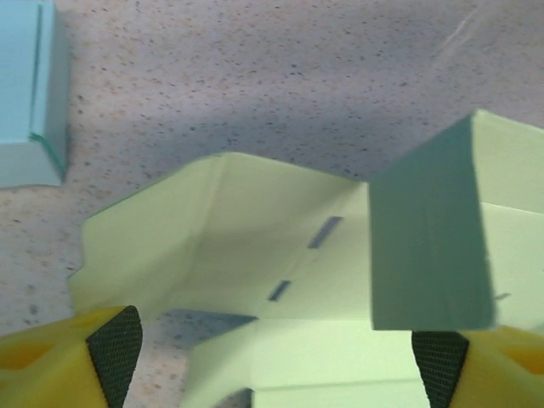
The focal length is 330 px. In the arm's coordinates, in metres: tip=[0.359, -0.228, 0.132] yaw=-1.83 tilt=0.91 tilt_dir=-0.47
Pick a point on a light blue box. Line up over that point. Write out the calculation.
Light blue box: at (35, 47)
Where the gripper would land: (228, 336)
Error right in the image ≈ -0.127 m
Error up in the image ≈ 0.151 m
Image right, in the arm's axes = (cos(yaw), sin(yaw)) = (cos(-1.83), sin(-1.83)) = (-0.256, -0.967)
Image up, in the arm's axes = (-sin(yaw), cos(yaw)) = (0.967, -0.256)
Move = error right × image right + error up × image up = -0.127 × (-0.256, -0.967) + 0.151 × (0.967, -0.256) = (0.179, 0.084) m
Goal = tip + move = (0.359, -0.228) + (0.179, 0.084) = (0.538, -0.144) m
Length of the move = √(0.179² + 0.084²) = 0.198 m
Already lined up (within 0.02 m)? 0.198 ≥ 0.02, so no
